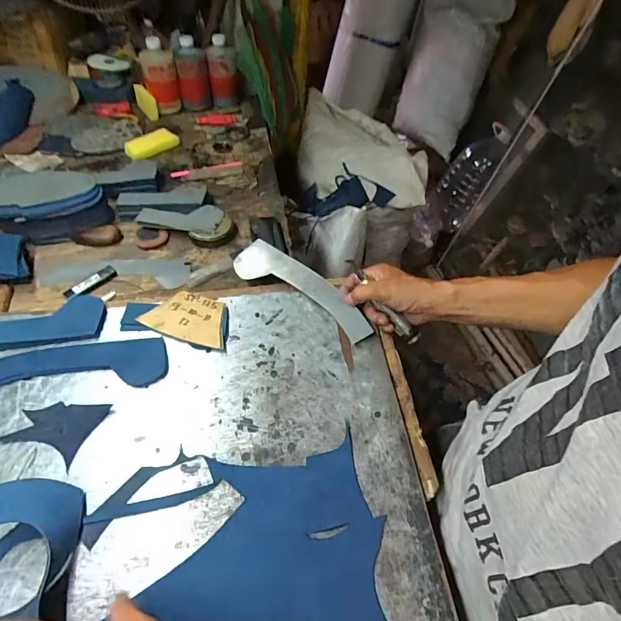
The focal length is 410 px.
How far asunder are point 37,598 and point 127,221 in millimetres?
535

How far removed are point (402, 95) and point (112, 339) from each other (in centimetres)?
165.3

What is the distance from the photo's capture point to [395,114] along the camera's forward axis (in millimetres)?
1842

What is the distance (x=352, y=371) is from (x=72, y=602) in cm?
36.0

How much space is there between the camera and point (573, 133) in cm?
139.9

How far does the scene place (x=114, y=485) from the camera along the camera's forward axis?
0.431 metres

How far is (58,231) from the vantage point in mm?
671

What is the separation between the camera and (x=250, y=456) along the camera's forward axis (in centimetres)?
45.5

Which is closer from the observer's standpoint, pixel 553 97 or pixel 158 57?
pixel 158 57

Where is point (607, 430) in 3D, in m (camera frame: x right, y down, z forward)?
(0.160, 0.065, 0.221)

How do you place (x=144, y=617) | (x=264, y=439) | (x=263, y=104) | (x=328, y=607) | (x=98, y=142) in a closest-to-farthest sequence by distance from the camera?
(x=144, y=617), (x=328, y=607), (x=264, y=439), (x=98, y=142), (x=263, y=104)

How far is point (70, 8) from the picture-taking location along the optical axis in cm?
88.0

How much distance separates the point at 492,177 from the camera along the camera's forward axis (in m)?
1.582

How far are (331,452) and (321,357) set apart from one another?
12.5 cm

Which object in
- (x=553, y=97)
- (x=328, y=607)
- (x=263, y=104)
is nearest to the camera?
(x=328, y=607)

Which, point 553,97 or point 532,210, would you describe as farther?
point 532,210

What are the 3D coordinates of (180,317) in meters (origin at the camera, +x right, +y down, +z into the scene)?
(-0.177, 0.010, 0.557)

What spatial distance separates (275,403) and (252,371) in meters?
0.053

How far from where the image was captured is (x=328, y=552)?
401 mm

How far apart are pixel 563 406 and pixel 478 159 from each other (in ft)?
5.064

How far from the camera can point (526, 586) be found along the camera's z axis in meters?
0.264

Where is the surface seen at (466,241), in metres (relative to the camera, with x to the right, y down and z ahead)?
(0.700, -0.311, 1.831)
